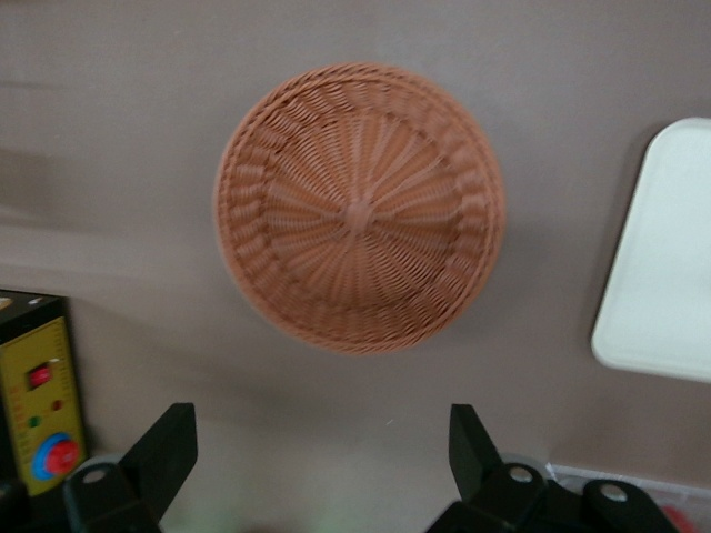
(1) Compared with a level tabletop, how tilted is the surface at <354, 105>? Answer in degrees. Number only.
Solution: 50
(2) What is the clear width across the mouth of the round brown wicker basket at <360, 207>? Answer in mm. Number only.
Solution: 276
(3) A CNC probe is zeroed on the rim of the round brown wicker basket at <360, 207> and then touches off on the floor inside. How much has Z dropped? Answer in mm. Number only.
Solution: 49
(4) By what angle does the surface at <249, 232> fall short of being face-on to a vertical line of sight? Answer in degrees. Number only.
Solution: 56
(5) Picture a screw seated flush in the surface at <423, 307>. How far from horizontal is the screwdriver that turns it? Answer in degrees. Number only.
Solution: 30
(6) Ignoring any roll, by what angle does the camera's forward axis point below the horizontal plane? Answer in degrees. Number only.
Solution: 72
